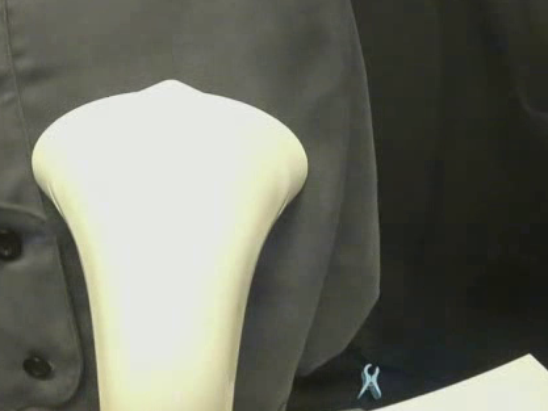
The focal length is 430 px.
<question>Check whether pixel x=192, y=261 lies at a greater depth than pixel x=204, y=50.
1) Yes
2) No</question>
<answer>2) No</answer>
<question>Give me the depth of pixel x=83, y=40.
1) 7 inches
2) 14 inches</question>
<answer>1) 7 inches</answer>
<question>Depth of the grey button-up shirt located at x=47, y=25 from the viewer?
1) 3 inches
2) 1 inch
3) 6 inches
4) 14 inches</question>
<answer>3) 6 inches</answer>
<question>Let me check the distance from the white garment steamer located at x=164, y=288 to the grey button-up shirt located at x=47, y=25.
1) 2 inches
2) 12 inches
3) 6 inches
4) 3 inches</question>
<answer>3) 6 inches</answer>
<question>Could you work out the distance between pixel x=327, y=118 and pixel x=352, y=368?
1) 86 inches
2) 50 inches</question>
<answer>2) 50 inches</answer>
